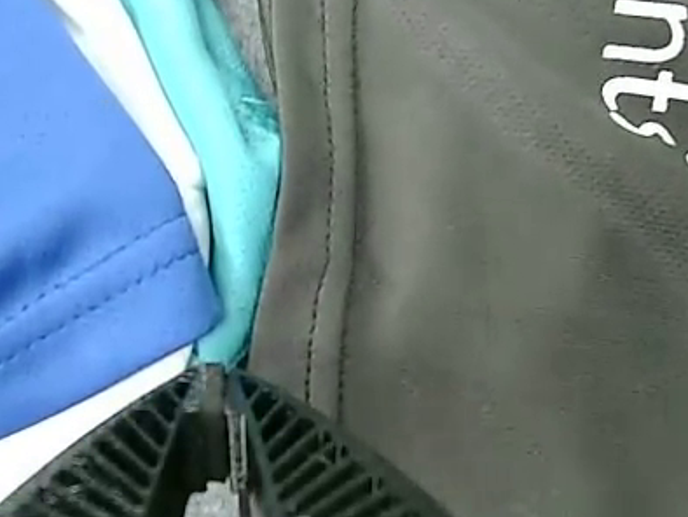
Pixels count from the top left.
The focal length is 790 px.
What distance is the teal shirt located at column 185, row 58 from the camera at? Reply in plain English.

The distance between the lens and the teal shirt located at column 185, row 58 is 13.2 cm.

Depth to the point at column 163, row 6, please. Reply in plain English.

The point at column 163, row 6 sits 13.5 cm from the camera.

For this image, determine the depth of the dark shirt located at column 538, row 198. Reply in plain English.

The z-distance from the camera to the dark shirt located at column 538, row 198 is 14.4 cm.

Check if the point at column 0, row 55 is closer to camera than the point at column 563, row 255.

yes

What is the distance between the dark shirt located at column 538, row 198 and the teal shirt located at column 185, row 58, measured point to point? Reply in plain English.

The distance separating the dark shirt located at column 538, row 198 and the teal shirt located at column 185, row 58 is roughly 6.6 cm.

What distance separates the point at column 364, row 259 from the camera? Reply in plain English.

The z-distance from the camera to the point at column 364, row 259 is 13.6 cm.

How long would a straight line from the point at column 0, row 55 to the point at column 538, row 154 be? Reply in plain English.

The point at column 0, row 55 and the point at column 538, row 154 are 9.2 cm apart.

What is the distance between the camera and the point at column 538, row 154? Reply in plain English.

The point at column 538, row 154 is at a depth of 14.5 cm.

